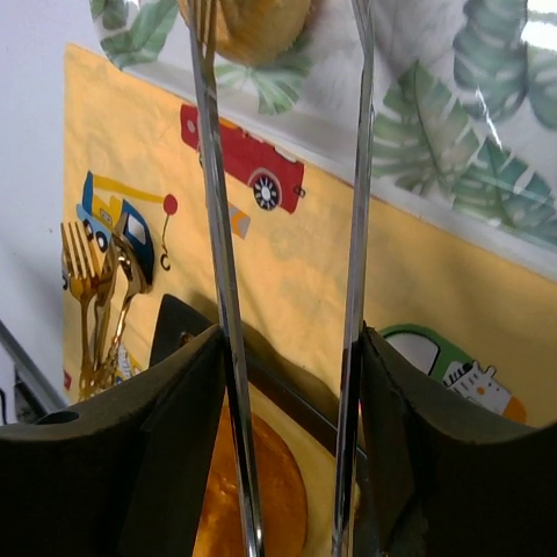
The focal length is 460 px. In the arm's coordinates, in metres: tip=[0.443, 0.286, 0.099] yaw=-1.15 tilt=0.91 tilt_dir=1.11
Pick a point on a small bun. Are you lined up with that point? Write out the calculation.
Small bun: at (248, 23)
Where the gripper would land, going straight down: (407, 291)
Gap right in the picture ≈ -0.056 m
Gap up in the picture ≈ 0.112 m
Picture right, in the arm's axes = (cos(yaw), sin(yaw)) = (cos(-1.15), sin(-1.15)) = (0.408, -0.913)
Picture up, in the arm's axes = (-sin(yaw), cos(yaw)) = (0.913, 0.408)
Move = gap right × picture right + gap up × picture up = -0.056 × (0.408, -0.913) + 0.112 × (0.913, 0.408) = (0.079, 0.097) m
Target = tip + move = (0.443, 0.286) + (0.079, 0.097) = (0.522, 0.383) m
Distance to move = √(0.079² + 0.097²) = 0.125 m
Lined up (within 0.02 m)? 0.125 ≥ 0.02, so no
